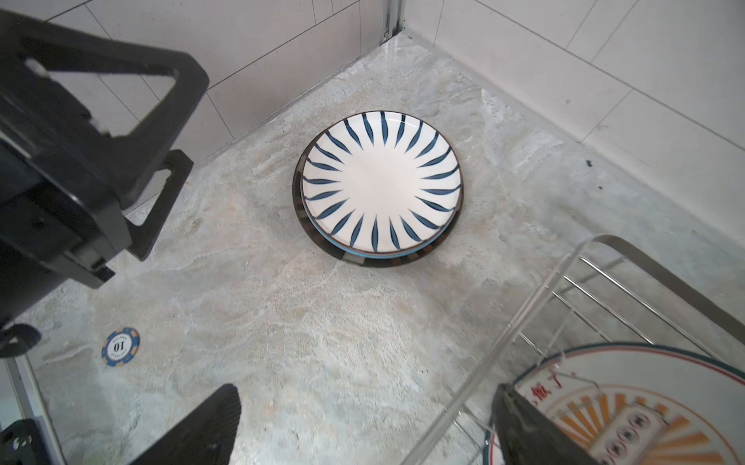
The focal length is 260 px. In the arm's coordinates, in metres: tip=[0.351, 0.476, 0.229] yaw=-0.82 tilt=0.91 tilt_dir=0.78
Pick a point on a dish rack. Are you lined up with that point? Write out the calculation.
Dish rack: at (456, 419)
Spot straight below the gripper: (367, 385)
Error right in the image ≈ 0.092 m
Error up in the image ≈ -0.027 m
Image right, in the arm's axes = (cos(yaw), sin(yaw)) = (cos(-0.82), sin(-0.82)) = (0.682, -0.731)
Image up, in the arm's axes = (-sin(yaw), cos(yaw)) = (0.731, 0.682)
Move = error right × image right + error up × image up = 0.092 × (0.682, -0.731) + (-0.027) × (0.731, 0.682) = (0.043, -0.086) m
Goal = tip + move = (0.351, 0.476) + (0.043, -0.086) = (0.394, 0.390) m
Distance to move = √(0.043² + (-0.086)²) = 0.096 m
Lined up (within 0.02 m)? 0.096 ≥ 0.02, so no
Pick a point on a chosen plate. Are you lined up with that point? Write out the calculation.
Chosen plate: at (381, 185)
Spot straight below the gripper: (367, 385)
Error right in the image ≈ 0.018 m
Error up in the image ≈ 0.217 m
Image right, in the arm's axes = (cos(yaw), sin(yaw)) = (cos(-0.82), sin(-0.82)) = (0.682, -0.731)
Image up, in the arm's axes = (-sin(yaw), cos(yaw)) = (0.731, 0.682)
Move = error right × image right + error up × image up = 0.018 × (0.682, -0.731) + 0.217 × (0.731, 0.682) = (0.171, 0.135) m
Goal = tip + move = (0.351, 0.476) + (0.171, 0.135) = (0.522, 0.611) m
Distance to move = √(0.171² + 0.135²) = 0.218 m
Lined up (within 0.02 m)? 0.218 ≥ 0.02, so no
